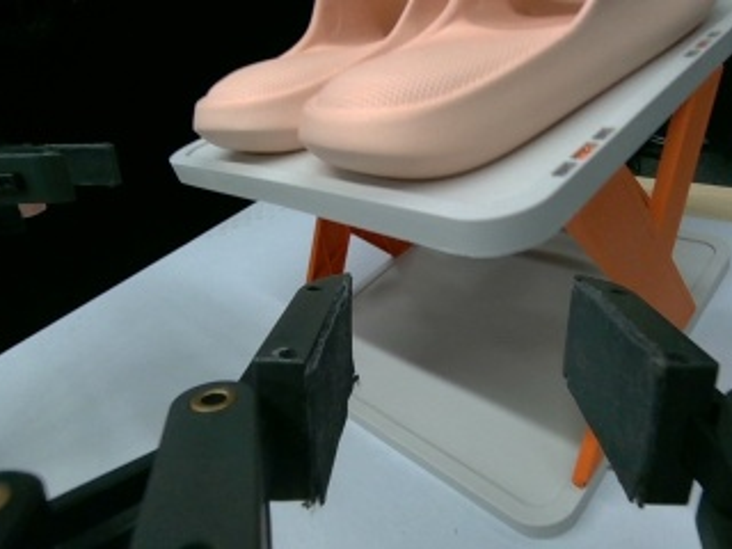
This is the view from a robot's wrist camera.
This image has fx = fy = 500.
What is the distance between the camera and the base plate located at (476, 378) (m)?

About 0.309 meters.

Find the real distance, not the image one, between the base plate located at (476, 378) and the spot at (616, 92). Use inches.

About 7.3 inches apart.

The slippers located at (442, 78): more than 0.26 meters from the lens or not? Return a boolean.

false

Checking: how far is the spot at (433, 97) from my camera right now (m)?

About 0.159 meters from the camera.

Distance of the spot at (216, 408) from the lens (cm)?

Looks like 6.8 centimeters.

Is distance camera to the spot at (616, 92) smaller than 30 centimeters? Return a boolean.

true

